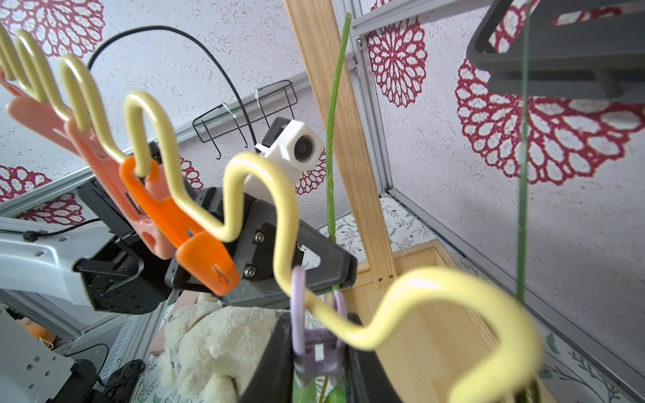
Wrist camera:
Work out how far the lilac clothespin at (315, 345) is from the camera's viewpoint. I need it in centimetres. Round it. About 8 centimetres from the camera.
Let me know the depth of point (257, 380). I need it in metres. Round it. Point (257, 380) sits about 0.06 metres away.
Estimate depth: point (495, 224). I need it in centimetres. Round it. The camera is 41 centimetres from point (495, 224).
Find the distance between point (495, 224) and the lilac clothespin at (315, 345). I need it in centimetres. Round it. Close to 46 centimetres.
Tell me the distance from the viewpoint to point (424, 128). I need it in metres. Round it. I'd say 0.48 metres.
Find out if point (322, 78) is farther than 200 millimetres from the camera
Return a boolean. true
